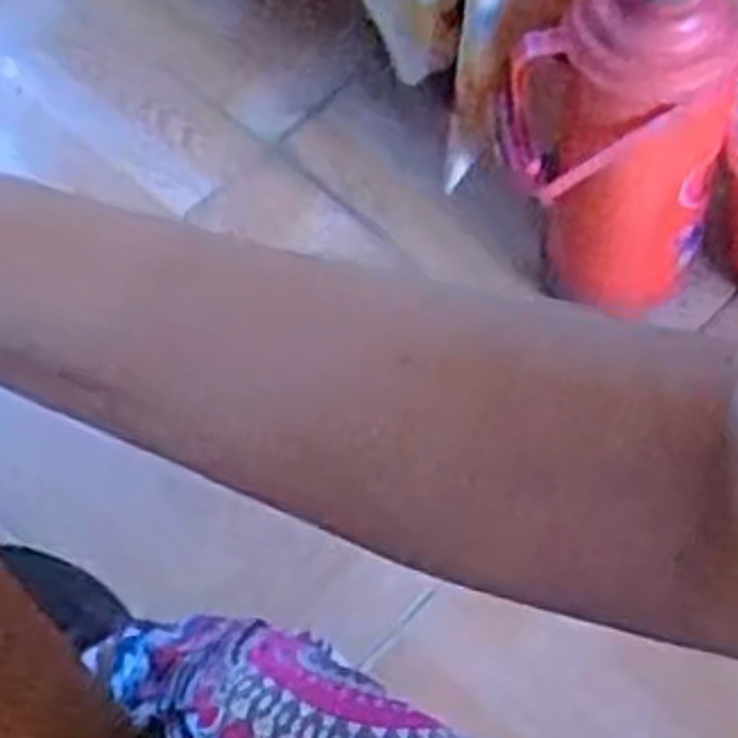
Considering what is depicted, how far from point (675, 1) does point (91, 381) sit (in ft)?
2.177

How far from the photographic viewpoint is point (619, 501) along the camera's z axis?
36.9 centimetres

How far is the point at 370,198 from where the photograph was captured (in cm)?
123.8

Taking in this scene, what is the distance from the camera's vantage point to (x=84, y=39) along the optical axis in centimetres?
136.3

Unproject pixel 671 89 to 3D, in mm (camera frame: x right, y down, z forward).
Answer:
(190, -174, 912)

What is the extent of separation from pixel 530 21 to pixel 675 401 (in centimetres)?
68.9

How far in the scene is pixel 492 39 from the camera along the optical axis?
1.006 metres

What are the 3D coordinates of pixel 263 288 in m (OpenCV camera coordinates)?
(-0.026, -0.019, 0.355)

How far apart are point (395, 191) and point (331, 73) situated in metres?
0.114

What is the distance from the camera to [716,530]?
369mm

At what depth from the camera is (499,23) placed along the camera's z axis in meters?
1.005

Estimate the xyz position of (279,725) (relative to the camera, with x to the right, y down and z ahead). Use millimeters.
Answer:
(-37, 147, 571)

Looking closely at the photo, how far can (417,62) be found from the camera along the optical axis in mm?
1103

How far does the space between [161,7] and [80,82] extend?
4.60 inches

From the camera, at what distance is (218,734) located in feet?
1.896

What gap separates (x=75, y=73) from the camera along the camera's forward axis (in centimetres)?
127.3
